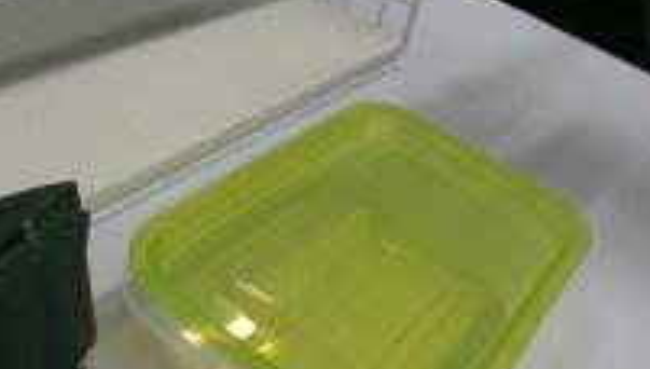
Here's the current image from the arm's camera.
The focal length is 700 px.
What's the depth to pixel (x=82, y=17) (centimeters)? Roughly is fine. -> Roughly 37 centimeters.
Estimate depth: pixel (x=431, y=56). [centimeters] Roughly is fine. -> Roughly 46 centimeters.
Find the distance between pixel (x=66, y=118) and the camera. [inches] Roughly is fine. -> Roughly 12 inches.
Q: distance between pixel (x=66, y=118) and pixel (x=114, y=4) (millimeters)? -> Roughly 108 millimeters.
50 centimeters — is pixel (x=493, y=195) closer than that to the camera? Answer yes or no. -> Yes.
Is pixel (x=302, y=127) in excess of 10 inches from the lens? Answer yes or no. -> Yes.
